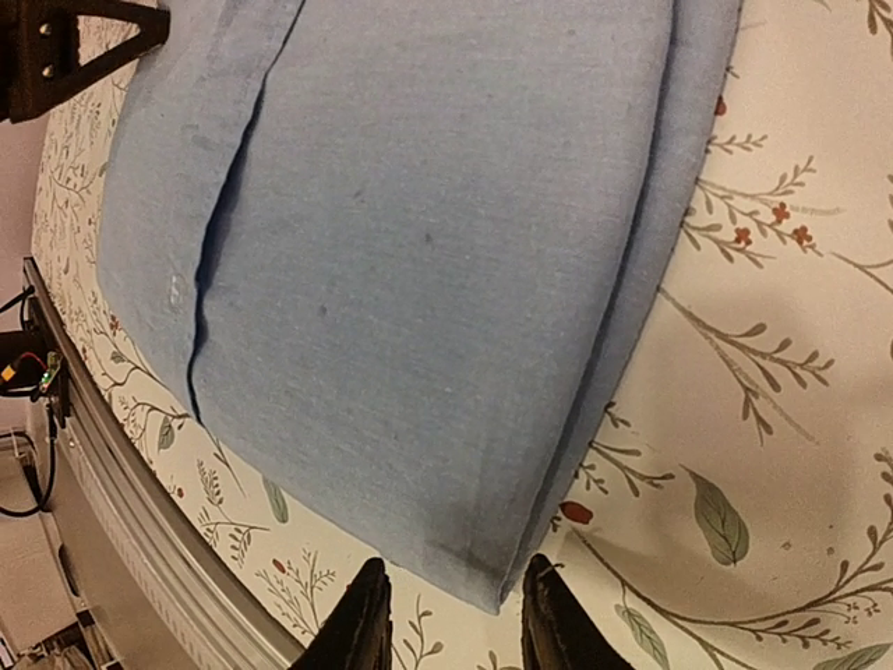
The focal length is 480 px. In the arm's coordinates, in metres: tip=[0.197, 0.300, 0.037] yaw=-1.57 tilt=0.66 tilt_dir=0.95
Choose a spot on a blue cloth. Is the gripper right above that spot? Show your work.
Blue cloth: at (392, 217)
Where the gripper would land: (494, 541)
Error right in the image ≈ -0.026 m
Error up in the image ≈ 0.080 m
Image right, in the arm's axes = (cos(yaw), sin(yaw)) = (cos(-1.57), sin(-1.57)) = (0.001, -1.000)
Image up, in the arm's axes = (-sin(yaw), cos(yaw)) = (1.000, 0.001)
Move = error right * image right + error up * image up = -0.026 * (0.001, -1.000) + 0.080 * (1.000, 0.001) = (0.080, 0.026) m
New position = tip + move = (0.197, 0.300) + (0.080, 0.026) = (0.277, 0.326) m
Distance to move = sqrt(0.080^2 + 0.026^2) = 0.084 m
Lined up (within 0.02 m)? 0.084 >= 0.02, so no
